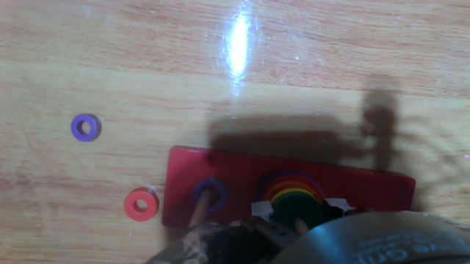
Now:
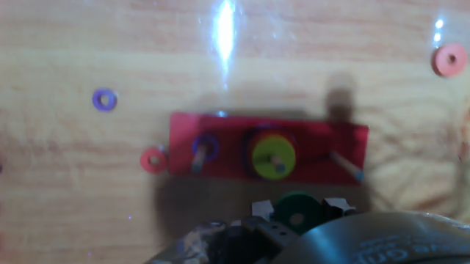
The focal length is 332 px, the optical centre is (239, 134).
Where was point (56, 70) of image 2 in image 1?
[30, 89]
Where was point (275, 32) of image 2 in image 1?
[298, 53]
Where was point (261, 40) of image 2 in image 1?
[281, 62]
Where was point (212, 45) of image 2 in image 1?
[220, 66]
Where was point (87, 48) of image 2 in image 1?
[69, 64]
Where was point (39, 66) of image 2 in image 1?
[11, 84]
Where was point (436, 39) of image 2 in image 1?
out of view
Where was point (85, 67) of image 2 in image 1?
[65, 88]
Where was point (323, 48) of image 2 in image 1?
[357, 74]
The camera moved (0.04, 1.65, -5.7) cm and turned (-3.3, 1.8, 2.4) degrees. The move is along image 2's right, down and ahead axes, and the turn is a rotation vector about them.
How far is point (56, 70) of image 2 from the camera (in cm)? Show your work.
Match in image 1: (30, 89)
Lens distortion: small
Without the rotation = (30, 89) rotated by (3.3, -1.8, -2.4) degrees = (11, 78)
Shift in x = 11 − 56 = -45 px
Pixels from centre = 11 − 239 = -228 px
Depth = (focal length × move right − pixels from centre × move ahead) / shift = (332 × 0.04 − (-228) × (-5.7)) / (-45) = (13.28 − 1299.6) / (-45) = -1286.32 / (-45) = 28.6 cm
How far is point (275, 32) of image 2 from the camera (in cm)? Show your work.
Match in image 1: (298, 53)
Lens distortion: small
Without the rotation = (298, 53) rotated by (3.3, -1.8, -2.4) degrees = (284, 31)
Shift in x = 284 − 275 = 9 px, too small to triangulate
Depth by eye ≈ 29.3 cm
